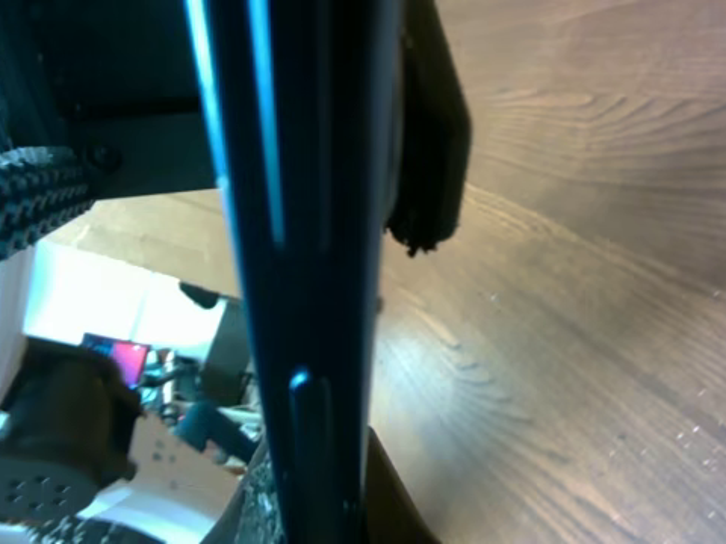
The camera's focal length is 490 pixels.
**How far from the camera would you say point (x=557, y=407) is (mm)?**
Approximately 420 millimetres.

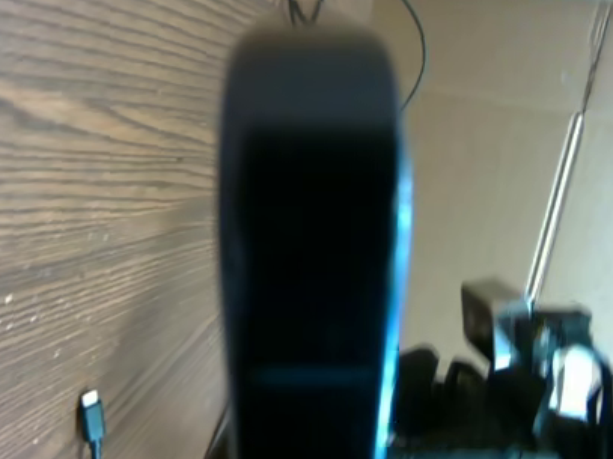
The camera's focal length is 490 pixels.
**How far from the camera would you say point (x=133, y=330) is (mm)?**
Approximately 302 millimetres.

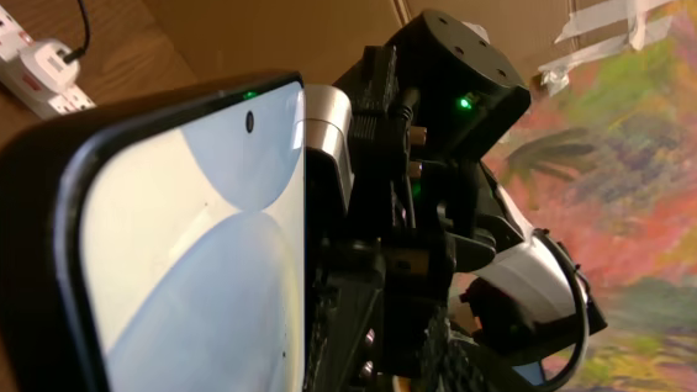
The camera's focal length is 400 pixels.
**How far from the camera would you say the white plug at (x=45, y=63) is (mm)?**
Approximately 399 millimetres.

